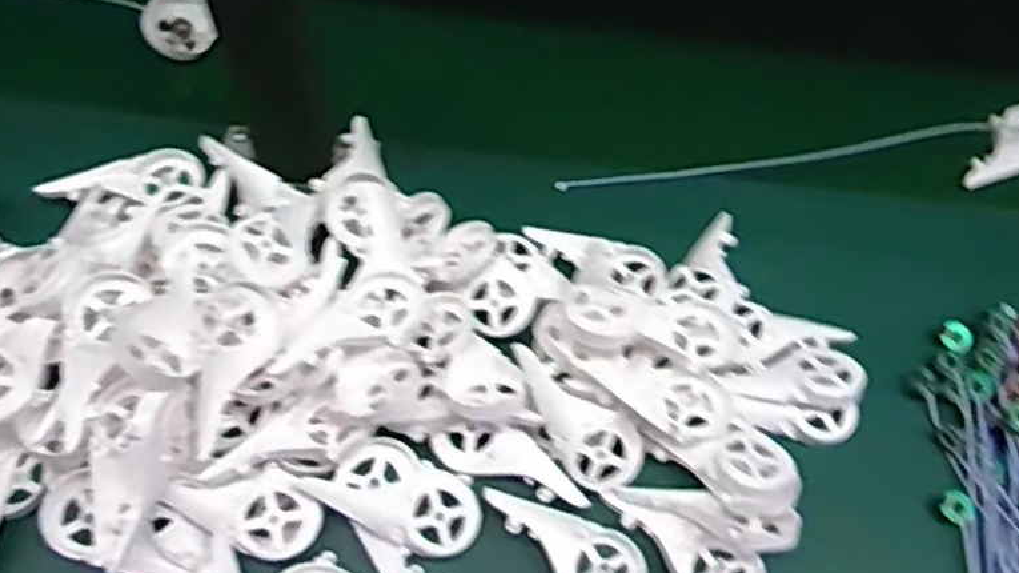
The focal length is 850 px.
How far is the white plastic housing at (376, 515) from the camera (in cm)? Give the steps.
Edge pixels: (293, 479), (477, 537)
Real size ≈ 10.3 cm
Apparent size = sqrt((477 - 293)^2 + (537 - 479)^2) = 193 px
Distance from the camera = focal length * real size / apparent size = 850 * 10.3 / 193 = 45.4 cm
